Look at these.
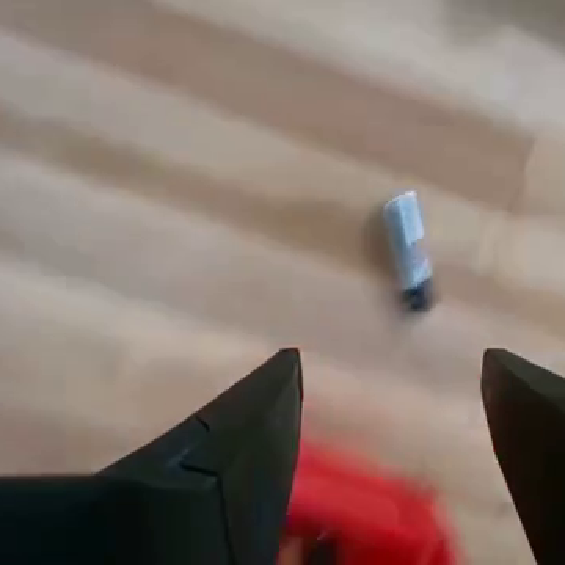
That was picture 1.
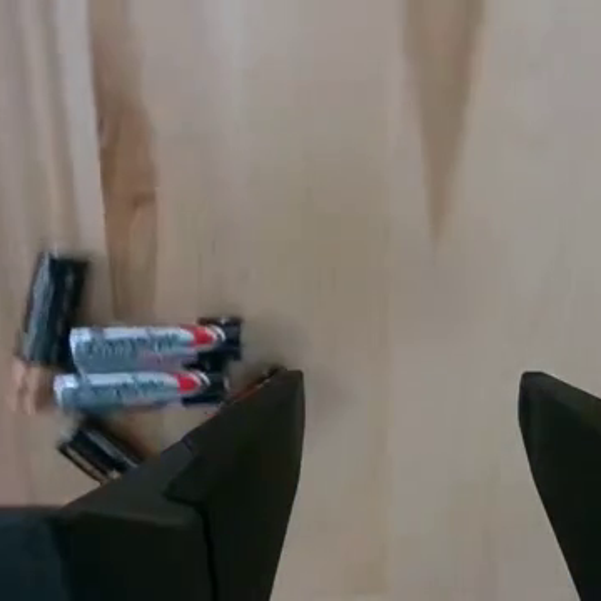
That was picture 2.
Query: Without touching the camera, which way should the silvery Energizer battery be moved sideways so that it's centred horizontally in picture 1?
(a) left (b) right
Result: a
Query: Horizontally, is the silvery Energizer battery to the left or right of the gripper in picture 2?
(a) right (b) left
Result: b
